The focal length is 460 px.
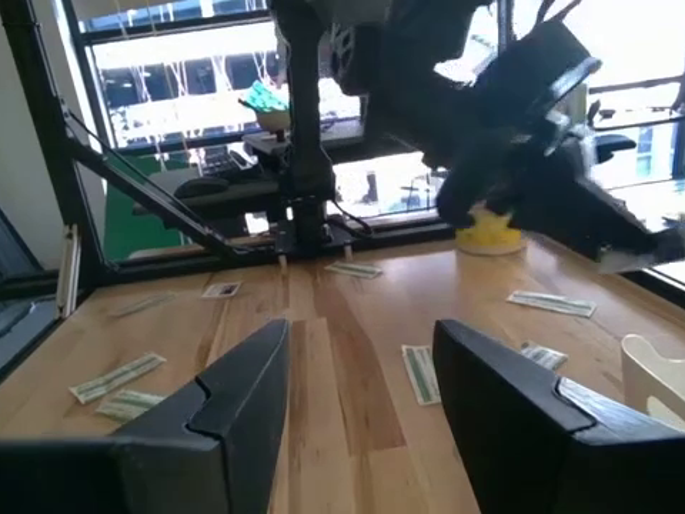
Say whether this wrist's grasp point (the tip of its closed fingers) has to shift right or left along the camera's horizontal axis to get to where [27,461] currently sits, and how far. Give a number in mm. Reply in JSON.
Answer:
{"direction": "left", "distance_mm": 29}

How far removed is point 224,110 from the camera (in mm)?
3360

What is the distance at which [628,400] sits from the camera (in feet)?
0.956

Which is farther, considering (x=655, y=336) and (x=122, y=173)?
(x=122, y=173)

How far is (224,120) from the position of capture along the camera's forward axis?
3.379m

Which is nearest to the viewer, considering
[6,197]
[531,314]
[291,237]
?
[531,314]

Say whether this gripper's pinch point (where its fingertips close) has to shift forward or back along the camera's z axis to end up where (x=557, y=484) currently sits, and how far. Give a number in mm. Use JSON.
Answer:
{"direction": "back", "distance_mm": 48}

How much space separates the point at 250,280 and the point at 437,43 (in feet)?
1.597

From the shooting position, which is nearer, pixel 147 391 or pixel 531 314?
pixel 147 391

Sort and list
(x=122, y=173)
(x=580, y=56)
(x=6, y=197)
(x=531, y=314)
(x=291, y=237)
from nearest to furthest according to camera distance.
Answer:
1. (x=580, y=56)
2. (x=531, y=314)
3. (x=122, y=173)
4. (x=291, y=237)
5. (x=6, y=197)

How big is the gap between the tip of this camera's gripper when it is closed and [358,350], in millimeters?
372

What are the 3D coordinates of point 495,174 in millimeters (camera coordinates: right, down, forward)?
(78, -42, 238)

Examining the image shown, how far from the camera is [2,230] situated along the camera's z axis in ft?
9.883

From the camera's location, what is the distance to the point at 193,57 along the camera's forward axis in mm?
3232

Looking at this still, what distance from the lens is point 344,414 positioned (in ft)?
1.250

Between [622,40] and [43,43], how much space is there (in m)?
3.950

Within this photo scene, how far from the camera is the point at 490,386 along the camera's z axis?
0.259ft

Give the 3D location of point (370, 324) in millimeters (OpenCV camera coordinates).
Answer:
(31, 77, 524)

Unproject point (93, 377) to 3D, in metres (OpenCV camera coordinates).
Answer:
(-0.263, 0.127, 0.474)

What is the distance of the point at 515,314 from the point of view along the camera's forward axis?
0.510 m

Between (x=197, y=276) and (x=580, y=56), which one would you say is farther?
(x=197, y=276)

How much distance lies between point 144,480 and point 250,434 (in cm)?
3.3

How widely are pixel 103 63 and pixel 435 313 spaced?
350.0 cm

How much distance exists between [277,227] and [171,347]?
38.5cm

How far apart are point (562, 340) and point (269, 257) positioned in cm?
45.7

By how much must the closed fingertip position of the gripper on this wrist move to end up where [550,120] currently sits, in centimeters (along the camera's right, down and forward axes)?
(11.8, -10.0, 17.1)

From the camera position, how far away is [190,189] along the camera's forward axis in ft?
3.435
